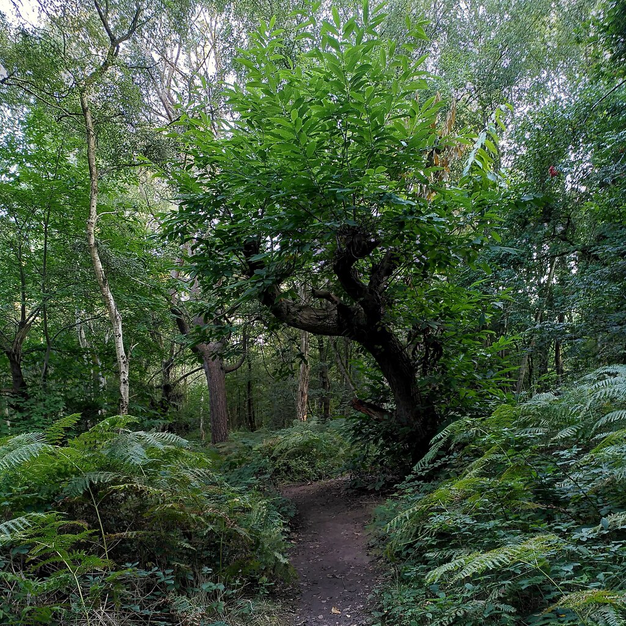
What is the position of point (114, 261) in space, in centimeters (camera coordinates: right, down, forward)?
(-404, -105, 831)

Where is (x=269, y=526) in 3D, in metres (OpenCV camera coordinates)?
(-0.45, 2.18, 4.16)

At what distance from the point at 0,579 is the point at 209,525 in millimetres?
1399

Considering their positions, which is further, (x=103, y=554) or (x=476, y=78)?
(x=476, y=78)

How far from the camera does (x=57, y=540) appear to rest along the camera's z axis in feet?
8.64

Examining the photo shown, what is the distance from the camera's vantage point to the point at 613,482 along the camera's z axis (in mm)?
2521

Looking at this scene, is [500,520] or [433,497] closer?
[500,520]

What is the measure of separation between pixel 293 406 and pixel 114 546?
622 inches

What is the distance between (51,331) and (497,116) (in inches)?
440

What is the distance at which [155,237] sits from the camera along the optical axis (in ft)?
18.9

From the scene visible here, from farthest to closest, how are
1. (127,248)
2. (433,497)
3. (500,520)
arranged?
(127,248) → (433,497) → (500,520)

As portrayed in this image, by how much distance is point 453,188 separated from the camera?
14.5 feet

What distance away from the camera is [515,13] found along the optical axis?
13406mm

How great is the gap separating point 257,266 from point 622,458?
4130 millimetres

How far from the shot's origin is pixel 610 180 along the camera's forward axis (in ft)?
24.2

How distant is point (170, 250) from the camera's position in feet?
36.3

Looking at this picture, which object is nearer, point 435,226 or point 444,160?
point 435,226

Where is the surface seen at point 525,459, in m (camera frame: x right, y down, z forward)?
(1.57, 1.08, 3.01)

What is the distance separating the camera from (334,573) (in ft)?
13.9

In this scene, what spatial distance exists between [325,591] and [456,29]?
16.5 meters

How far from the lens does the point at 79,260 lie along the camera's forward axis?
886 centimetres

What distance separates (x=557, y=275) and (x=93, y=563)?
12801 mm

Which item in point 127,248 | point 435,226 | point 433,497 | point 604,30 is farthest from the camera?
point 127,248
